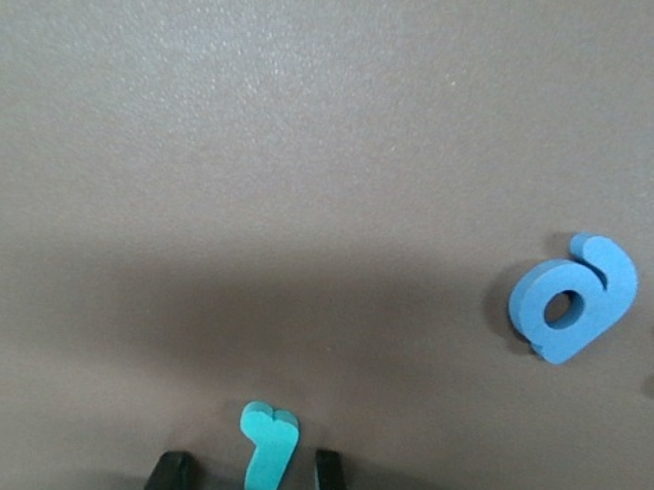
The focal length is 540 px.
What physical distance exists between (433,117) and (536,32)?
3.3cm

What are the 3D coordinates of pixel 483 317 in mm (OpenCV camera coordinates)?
(43, 20, 152)

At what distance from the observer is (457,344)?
153 mm

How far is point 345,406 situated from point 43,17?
0.427 feet

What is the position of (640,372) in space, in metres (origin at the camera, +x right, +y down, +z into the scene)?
(0.090, 0.037, 0.158)

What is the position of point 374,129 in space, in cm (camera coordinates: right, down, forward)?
(1.2, -3.0, 14.4)

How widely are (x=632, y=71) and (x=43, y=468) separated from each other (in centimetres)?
19.5

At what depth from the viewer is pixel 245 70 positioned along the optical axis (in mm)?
139

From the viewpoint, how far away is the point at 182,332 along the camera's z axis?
0.146 metres

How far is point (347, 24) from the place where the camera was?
140mm

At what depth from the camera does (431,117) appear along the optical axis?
14.5cm

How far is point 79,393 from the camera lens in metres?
0.145

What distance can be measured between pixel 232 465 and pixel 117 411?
0.121 feet

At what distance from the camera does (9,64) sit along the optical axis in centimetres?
13.4

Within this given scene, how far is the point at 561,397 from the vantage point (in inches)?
6.20

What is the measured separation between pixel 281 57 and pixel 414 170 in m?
0.045

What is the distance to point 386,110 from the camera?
0.470 ft

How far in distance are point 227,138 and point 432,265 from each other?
0.213 ft
